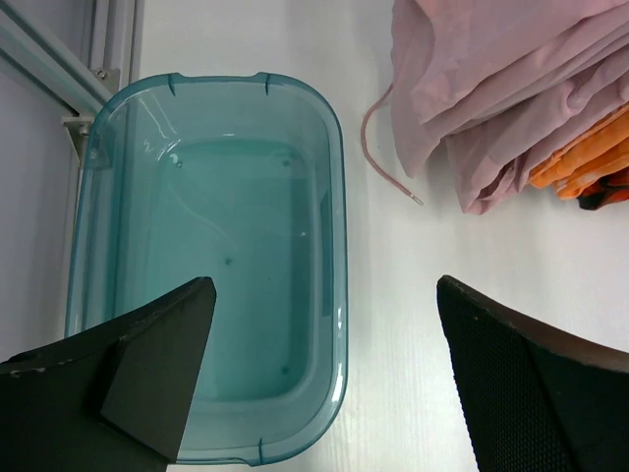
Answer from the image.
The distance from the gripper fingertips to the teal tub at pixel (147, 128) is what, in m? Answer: ~0.366 m.
